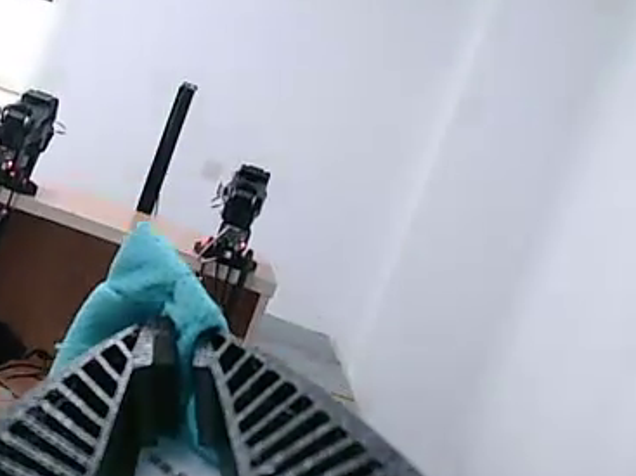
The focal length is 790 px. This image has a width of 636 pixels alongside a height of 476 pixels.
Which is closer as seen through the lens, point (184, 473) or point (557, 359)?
point (184, 473)

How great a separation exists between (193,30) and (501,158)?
778 millimetres

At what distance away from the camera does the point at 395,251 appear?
1.935m

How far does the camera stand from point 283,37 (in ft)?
6.158

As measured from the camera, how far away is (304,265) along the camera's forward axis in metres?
1.909

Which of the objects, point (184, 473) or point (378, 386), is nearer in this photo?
point (184, 473)

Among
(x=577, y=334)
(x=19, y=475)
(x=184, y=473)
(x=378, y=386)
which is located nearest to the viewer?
(x=19, y=475)

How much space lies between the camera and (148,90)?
185.7 cm

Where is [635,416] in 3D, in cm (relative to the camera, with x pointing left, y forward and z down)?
(-41.1, 111.7, 23.3)

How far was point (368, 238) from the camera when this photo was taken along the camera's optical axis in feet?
6.299

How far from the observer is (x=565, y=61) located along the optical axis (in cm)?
148.6

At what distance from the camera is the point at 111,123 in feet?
6.084

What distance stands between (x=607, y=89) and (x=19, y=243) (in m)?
1.016

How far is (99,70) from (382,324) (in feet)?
2.992

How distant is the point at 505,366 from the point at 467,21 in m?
0.857

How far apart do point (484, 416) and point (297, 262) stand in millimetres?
611

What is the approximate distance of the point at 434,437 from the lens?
1602 millimetres

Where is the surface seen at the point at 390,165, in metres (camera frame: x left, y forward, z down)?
(-0.172, 1.916, -0.174)

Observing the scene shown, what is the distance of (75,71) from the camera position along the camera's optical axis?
1845mm

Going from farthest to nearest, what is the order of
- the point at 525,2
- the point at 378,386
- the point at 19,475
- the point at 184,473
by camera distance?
1. the point at 378,386
2. the point at 525,2
3. the point at 184,473
4. the point at 19,475

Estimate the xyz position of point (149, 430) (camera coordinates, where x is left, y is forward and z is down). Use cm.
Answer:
(2.6, 12.2, 3.0)

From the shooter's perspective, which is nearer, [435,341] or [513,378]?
[513,378]

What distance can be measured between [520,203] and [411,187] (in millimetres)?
432
